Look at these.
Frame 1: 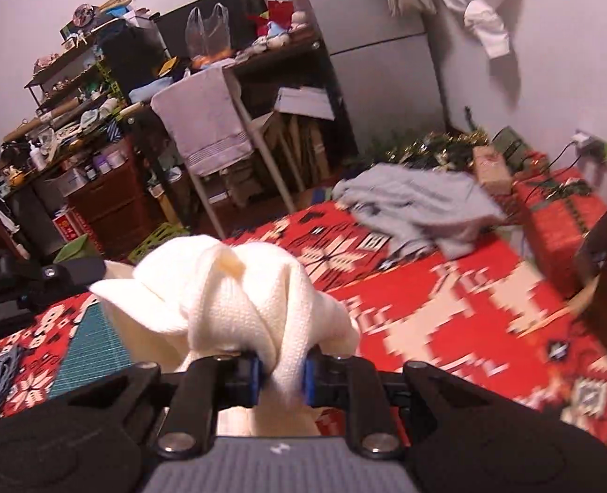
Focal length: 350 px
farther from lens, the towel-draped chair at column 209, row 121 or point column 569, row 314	towel-draped chair at column 209, row 121
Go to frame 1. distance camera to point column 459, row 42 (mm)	1222
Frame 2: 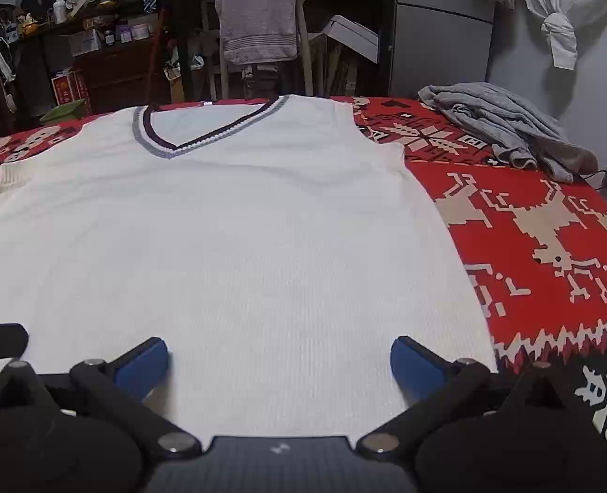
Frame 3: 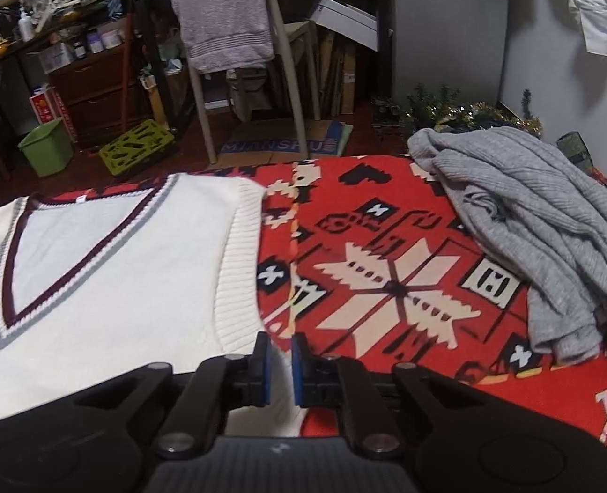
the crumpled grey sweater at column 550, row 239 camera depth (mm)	172
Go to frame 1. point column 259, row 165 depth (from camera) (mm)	1741
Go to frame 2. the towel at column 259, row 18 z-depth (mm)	972
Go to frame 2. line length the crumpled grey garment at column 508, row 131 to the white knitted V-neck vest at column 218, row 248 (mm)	349
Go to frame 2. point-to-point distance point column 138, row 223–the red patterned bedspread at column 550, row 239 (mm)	308
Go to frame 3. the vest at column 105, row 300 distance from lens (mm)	194
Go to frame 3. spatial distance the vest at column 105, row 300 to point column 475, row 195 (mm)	252
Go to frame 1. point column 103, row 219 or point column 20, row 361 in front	point column 20, row 361
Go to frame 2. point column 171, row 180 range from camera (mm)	264
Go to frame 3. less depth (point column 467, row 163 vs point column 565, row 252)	point column 565, row 252
